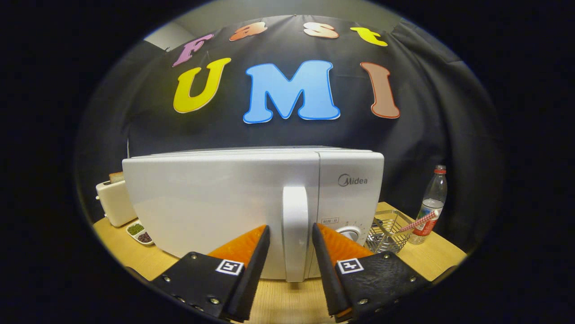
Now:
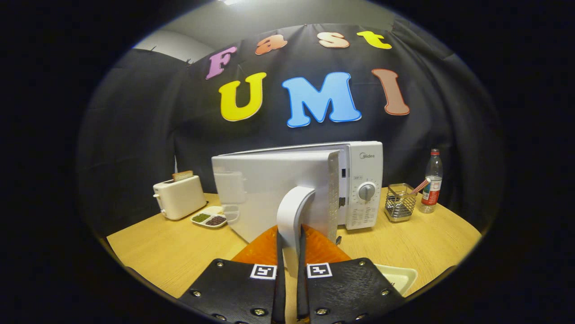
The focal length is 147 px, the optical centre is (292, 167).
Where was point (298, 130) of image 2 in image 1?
[256, 127]
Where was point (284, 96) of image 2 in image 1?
[245, 85]
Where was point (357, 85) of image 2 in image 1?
[340, 77]
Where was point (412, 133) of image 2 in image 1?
[401, 141]
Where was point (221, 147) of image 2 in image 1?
[163, 144]
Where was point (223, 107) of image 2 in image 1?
[176, 97]
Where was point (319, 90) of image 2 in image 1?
[289, 78]
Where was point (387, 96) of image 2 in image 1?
[375, 94]
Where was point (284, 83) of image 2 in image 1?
[248, 70]
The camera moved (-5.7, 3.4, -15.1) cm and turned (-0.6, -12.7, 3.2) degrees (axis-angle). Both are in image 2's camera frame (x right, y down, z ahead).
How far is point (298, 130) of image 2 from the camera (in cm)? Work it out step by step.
In image 1: (256, 127)
Lens distortion: too large to triangulate
Estimated depth ≈ 64.3 cm
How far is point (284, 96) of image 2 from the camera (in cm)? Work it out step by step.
In image 1: (245, 85)
Lens distortion: too large to triangulate
Estimated depth ≈ 63.1 cm
